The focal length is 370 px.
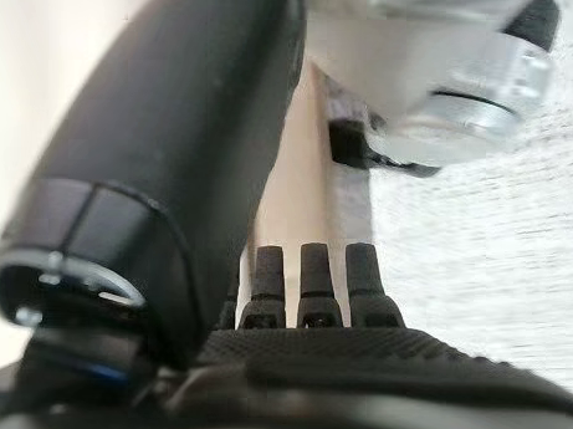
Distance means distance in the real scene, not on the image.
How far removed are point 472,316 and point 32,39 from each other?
0.663 m

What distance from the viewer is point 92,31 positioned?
1.134ft

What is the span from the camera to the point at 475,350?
601 millimetres

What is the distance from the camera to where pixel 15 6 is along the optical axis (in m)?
0.332

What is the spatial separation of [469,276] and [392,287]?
11.3 cm

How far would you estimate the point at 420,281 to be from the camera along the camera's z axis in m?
0.615

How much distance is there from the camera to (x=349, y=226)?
0.638 m

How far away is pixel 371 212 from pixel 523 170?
0.214 m

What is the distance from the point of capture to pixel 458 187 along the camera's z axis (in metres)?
0.592

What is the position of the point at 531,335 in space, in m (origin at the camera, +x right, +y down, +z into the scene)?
(0.362, 0.180, 0.579)

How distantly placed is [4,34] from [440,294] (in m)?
0.640

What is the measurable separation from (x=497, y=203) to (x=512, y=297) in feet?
0.470

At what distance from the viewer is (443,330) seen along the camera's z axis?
24.09 inches

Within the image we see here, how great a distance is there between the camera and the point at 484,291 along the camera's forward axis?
1.944 ft

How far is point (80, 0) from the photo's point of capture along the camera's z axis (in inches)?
13.51

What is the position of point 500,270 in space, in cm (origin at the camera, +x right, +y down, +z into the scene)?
(31.7, 8.5, 58.5)

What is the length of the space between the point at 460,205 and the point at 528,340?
224 mm

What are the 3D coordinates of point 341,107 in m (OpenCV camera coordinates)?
(0.087, -0.172, 0.627)
